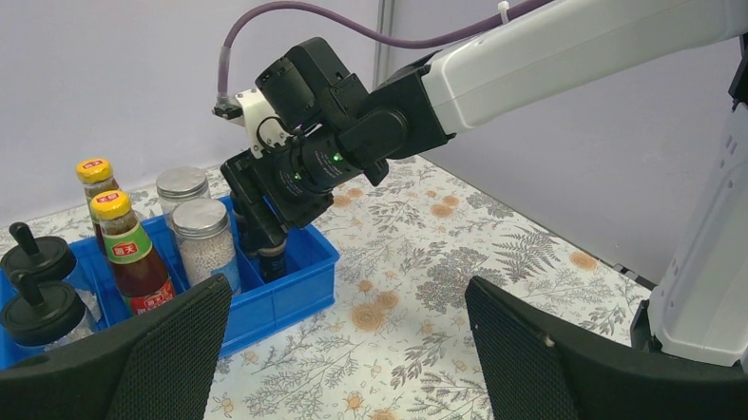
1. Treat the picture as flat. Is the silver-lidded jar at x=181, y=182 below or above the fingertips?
Above
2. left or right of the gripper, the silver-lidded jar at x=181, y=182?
Left
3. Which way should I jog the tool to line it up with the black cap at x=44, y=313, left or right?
Left
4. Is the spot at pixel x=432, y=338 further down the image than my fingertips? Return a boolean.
True
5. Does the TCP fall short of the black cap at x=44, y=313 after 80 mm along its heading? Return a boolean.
True
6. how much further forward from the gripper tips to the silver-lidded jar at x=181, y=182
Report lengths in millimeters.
271 mm
